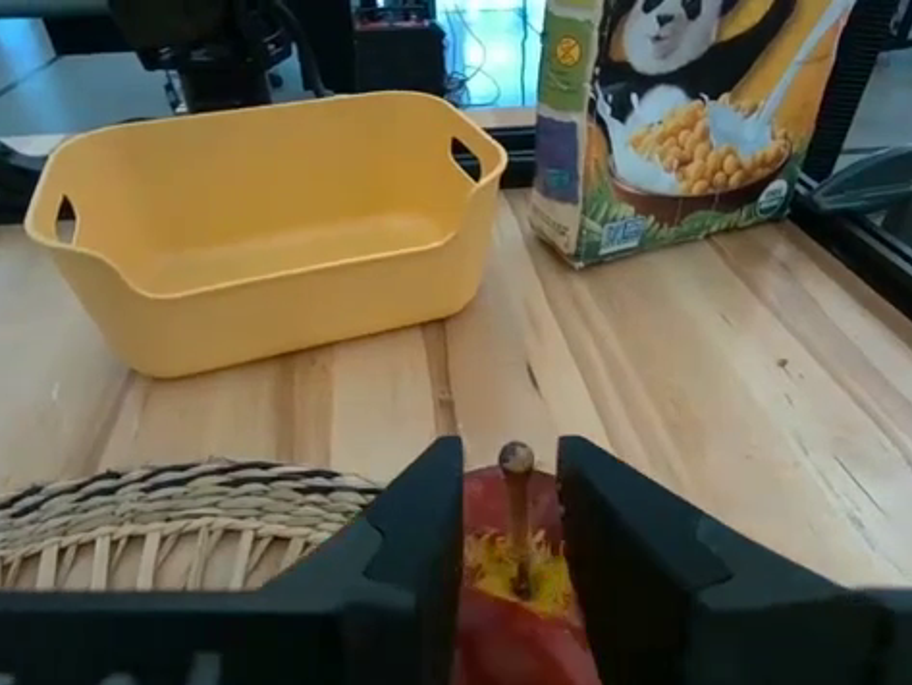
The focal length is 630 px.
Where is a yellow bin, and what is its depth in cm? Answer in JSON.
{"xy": [272, 220], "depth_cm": 37.1}
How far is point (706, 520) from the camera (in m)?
0.072
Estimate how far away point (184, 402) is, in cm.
27.8
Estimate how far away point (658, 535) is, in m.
0.068
